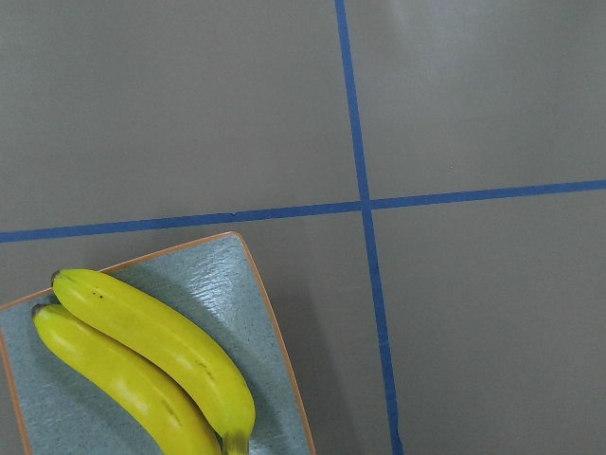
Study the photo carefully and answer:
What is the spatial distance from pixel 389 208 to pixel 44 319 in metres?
0.325

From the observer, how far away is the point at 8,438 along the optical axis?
15.46 inches

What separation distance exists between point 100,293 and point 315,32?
1.128ft

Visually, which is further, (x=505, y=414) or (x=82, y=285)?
(x=505, y=414)

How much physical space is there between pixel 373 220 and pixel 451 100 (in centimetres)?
16.0

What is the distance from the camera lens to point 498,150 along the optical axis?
0.471m

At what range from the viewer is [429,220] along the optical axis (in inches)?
17.87

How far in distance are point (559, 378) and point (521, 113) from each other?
28.0cm

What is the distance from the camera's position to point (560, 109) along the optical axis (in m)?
0.484

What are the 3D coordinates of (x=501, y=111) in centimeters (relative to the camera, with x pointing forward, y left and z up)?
(47.9, -21.6, 12.8)

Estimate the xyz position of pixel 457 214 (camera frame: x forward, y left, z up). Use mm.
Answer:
(457, -161, 15)

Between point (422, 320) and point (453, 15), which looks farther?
point (453, 15)

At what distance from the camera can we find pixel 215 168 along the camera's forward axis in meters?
0.448

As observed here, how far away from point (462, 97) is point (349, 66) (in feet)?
0.417

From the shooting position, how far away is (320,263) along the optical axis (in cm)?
43.9

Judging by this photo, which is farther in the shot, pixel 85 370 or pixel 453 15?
pixel 453 15

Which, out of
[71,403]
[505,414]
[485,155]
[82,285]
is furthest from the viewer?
[485,155]

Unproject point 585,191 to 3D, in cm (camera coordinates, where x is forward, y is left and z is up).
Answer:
(47.1, -30.4, 4.1)

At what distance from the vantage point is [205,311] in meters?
0.379

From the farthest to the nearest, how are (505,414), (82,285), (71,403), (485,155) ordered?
(485,155), (505,414), (71,403), (82,285)

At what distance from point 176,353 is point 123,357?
0.042 metres

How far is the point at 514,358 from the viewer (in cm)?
43.7

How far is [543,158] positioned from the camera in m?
0.473
